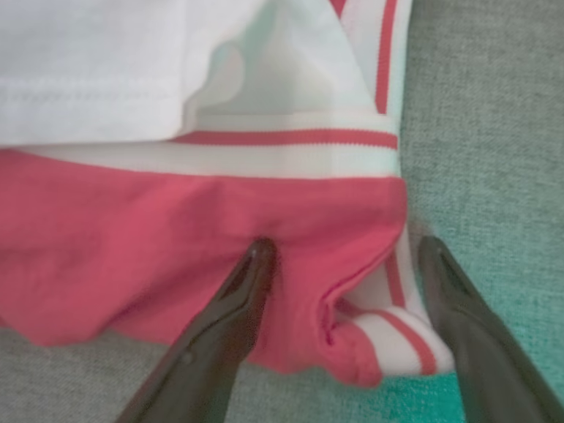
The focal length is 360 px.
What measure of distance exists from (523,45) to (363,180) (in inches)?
2.66

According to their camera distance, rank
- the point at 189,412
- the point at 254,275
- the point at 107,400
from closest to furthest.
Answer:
the point at 189,412 < the point at 254,275 < the point at 107,400

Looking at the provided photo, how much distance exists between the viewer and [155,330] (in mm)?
102

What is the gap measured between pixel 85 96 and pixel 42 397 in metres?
0.09

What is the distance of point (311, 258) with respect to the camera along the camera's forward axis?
0.09 m

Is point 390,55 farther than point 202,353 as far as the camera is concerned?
Yes

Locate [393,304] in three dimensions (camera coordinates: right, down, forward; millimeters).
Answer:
(29, 25, 92)

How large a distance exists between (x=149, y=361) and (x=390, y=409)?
0.07 m

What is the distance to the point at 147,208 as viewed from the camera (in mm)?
100

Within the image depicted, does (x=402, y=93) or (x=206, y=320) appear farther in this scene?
(x=402, y=93)

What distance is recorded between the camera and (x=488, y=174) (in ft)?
0.31

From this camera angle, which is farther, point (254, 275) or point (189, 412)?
point (254, 275)

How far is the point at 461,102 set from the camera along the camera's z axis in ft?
0.33

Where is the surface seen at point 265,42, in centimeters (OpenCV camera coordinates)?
(-0.4, -4.3, 9.5)

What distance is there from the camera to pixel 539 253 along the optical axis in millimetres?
90

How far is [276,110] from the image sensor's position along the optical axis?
99 millimetres

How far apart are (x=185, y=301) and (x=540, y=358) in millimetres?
98

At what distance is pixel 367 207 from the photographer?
0.287ft

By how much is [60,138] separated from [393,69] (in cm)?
9.1

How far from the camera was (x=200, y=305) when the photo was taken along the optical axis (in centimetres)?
10.0

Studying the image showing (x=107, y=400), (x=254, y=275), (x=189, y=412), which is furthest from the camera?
(x=107, y=400)

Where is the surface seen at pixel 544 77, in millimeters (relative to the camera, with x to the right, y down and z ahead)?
(77, -40, 96)

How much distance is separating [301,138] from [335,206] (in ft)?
0.07
